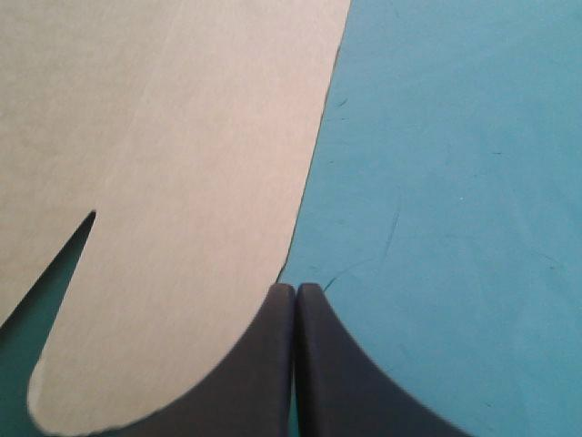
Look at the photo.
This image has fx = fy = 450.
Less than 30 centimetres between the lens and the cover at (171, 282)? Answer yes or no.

yes

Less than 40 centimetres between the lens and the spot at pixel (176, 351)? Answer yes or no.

yes

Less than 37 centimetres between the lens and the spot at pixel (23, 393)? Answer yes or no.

yes

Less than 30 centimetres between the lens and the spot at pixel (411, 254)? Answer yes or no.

yes

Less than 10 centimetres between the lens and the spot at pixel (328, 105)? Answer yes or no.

no

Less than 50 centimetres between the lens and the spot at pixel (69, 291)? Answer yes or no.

yes

